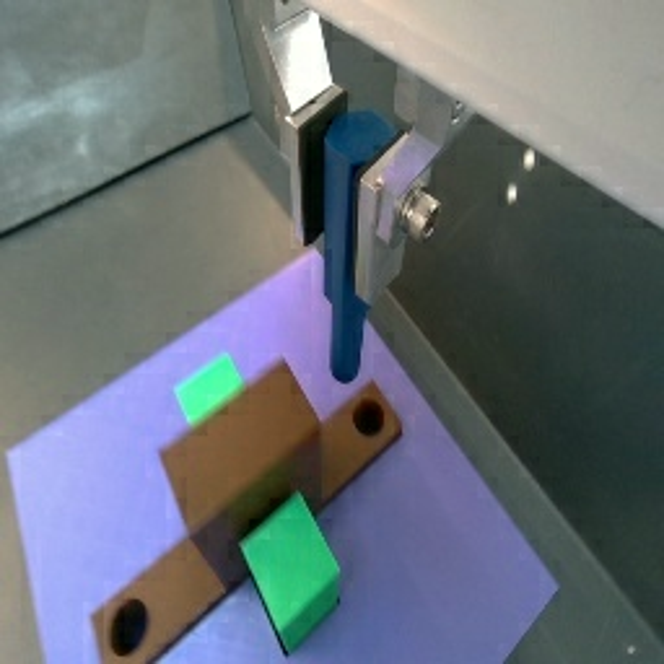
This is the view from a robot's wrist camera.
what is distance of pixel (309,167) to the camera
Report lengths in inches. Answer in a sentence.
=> Pixel (309,167) sits 5.3 in from the camera.
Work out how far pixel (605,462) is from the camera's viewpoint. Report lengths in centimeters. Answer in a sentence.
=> Looking through the camera, pixel (605,462) is about 25.3 cm away.
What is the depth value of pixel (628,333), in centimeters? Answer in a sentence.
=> In this image, the depth of pixel (628,333) is roughly 22.7 cm.
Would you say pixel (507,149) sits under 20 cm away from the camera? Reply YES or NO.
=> NO
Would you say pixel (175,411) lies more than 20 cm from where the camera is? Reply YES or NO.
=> YES
